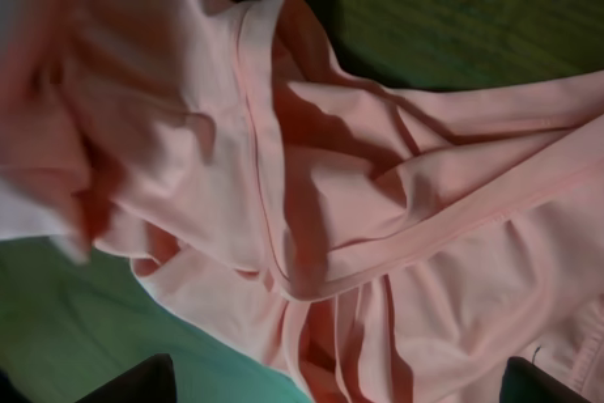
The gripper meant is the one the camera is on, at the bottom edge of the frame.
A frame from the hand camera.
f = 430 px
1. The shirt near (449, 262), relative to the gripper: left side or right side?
right
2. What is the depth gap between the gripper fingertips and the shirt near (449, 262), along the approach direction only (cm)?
12.5 cm
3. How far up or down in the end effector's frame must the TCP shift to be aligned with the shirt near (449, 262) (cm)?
down: 3.5 cm
